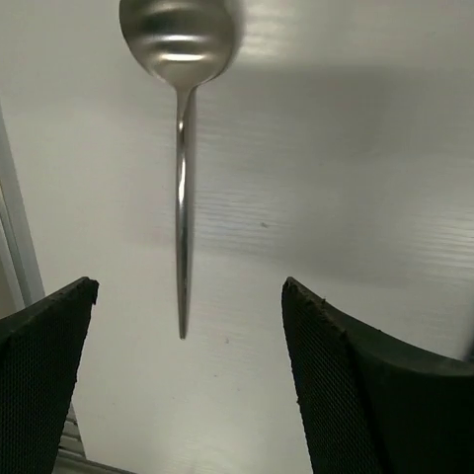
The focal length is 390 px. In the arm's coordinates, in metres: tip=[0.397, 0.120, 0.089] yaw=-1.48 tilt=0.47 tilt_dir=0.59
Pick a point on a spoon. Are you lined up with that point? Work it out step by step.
Spoon: pixel (182, 39)
Going straight down, the gripper lands at: (222, 210)
Error right in the picture ≈ -0.015 m
Error up in the picture ≈ 0.085 m
Picture right, in the arm's axes = (cos(yaw), sin(yaw)) = (cos(-1.48), sin(-1.48)) = (0.091, -0.996)
Picture up, in the arm's axes = (-sin(yaw), cos(yaw)) = (0.996, 0.091)
Move = error right × picture right + error up × picture up = -0.015 × (0.091, -0.996) + 0.085 × (0.996, 0.091) = (0.083, 0.023) m
New position = tip + move = (0.397, 0.120) + (0.083, 0.023) = (0.480, 0.143) m
Distance to move = √(0.083² + 0.023²) = 0.086 m
Lined up (within 0.02 m)? 0.086 ≥ 0.02, so no
